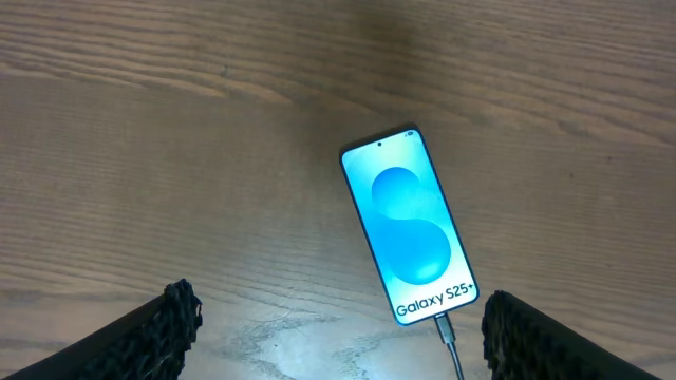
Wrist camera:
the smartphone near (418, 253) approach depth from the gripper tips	16 cm.
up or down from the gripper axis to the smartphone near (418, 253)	Down.
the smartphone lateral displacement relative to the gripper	7 cm right.
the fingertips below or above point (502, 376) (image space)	Above.
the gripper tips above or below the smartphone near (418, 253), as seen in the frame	Below.
